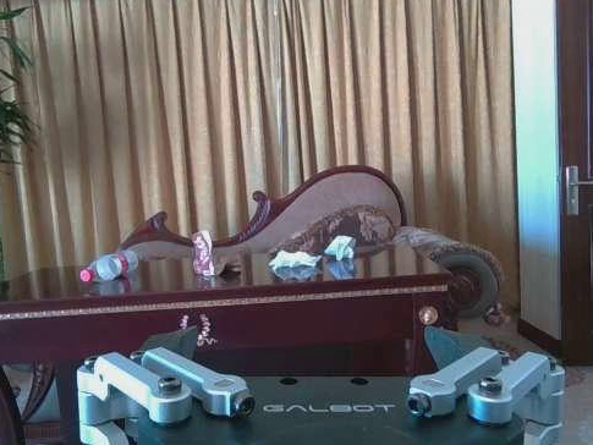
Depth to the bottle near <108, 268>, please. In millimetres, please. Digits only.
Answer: 1238
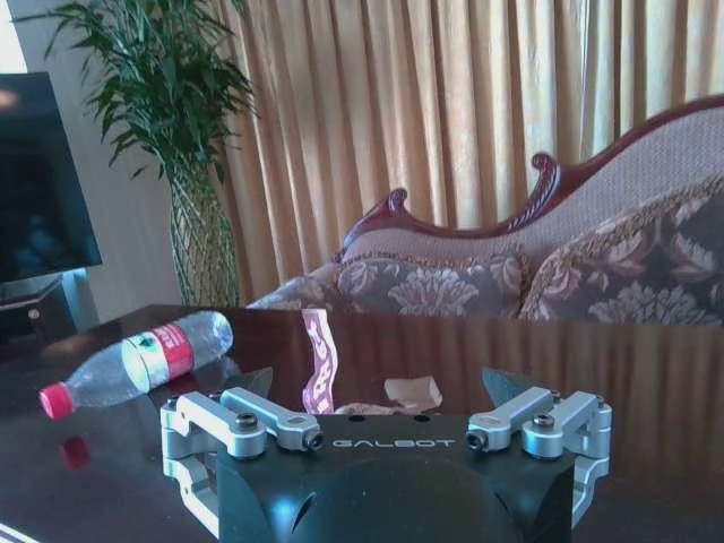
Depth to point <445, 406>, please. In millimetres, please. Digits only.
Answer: 395
